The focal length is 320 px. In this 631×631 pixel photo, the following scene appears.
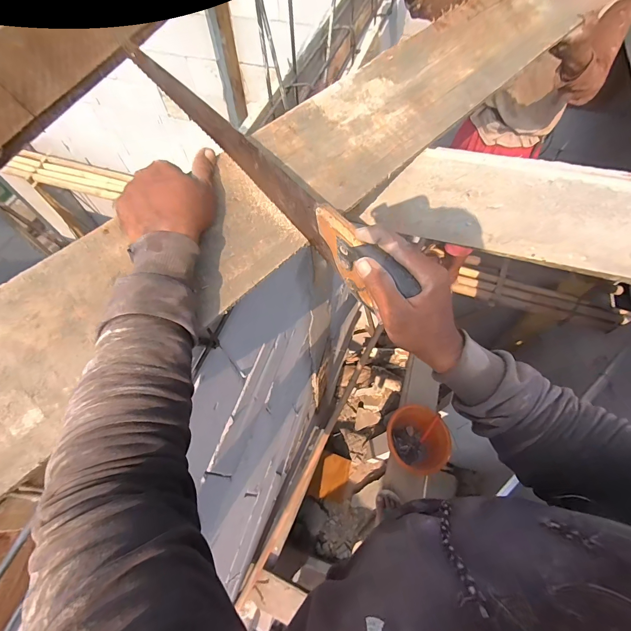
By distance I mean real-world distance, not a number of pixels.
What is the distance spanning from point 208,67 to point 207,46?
0.10 meters

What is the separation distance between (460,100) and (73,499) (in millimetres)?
754

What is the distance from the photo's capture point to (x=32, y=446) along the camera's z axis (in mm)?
311

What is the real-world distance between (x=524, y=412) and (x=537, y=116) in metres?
1.32

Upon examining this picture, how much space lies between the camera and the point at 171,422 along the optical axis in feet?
0.96

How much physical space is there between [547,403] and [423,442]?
121.2 cm

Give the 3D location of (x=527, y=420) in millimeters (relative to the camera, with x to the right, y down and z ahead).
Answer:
(210, 104, 319)

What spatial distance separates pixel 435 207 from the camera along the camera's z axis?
1.989 ft

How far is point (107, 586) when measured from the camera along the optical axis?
181 mm

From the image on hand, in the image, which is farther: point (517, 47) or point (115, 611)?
point (517, 47)

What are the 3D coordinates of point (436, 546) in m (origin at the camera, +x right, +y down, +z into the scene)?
(0.100, 0.190, 0.267)

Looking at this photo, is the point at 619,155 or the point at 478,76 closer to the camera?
the point at 478,76

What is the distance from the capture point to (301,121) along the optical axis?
1.598ft

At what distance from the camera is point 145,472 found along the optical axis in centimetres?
24.8

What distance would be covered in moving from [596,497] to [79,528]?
446 mm

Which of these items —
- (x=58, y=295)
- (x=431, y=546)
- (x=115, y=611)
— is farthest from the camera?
(x=58, y=295)

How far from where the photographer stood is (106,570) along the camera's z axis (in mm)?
186

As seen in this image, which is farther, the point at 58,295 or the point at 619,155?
the point at 619,155

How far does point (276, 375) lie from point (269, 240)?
1.974ft

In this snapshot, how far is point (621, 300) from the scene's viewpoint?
6.291 feet

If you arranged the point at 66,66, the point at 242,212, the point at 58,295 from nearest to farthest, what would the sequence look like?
the point at 58,295
the point at 242,212
the point at 66,66

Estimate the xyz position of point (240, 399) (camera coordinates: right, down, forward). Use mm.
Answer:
(-165, 184, 709)

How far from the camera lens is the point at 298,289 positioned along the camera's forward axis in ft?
3.02
